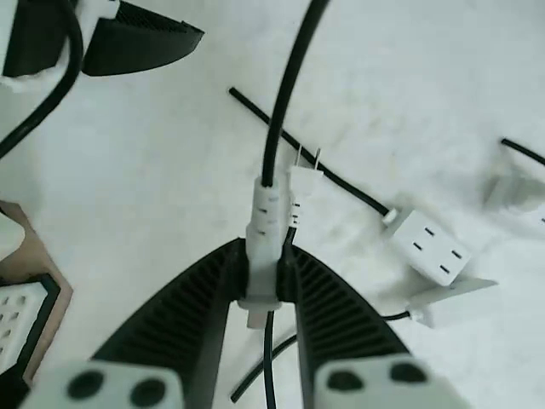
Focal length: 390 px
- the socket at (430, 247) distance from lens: 24.1 centimeters
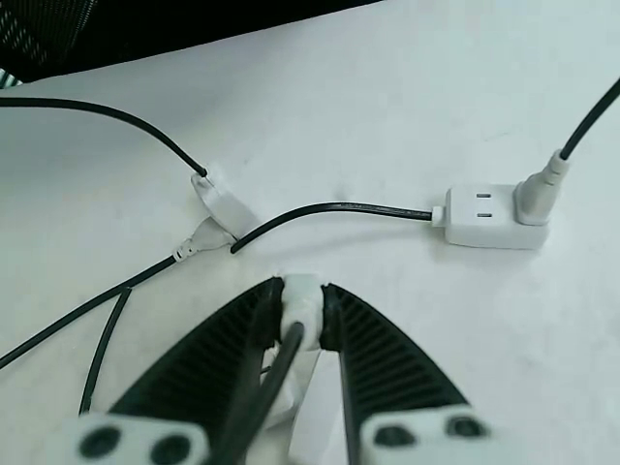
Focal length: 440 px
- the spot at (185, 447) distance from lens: 7.3 centimeters
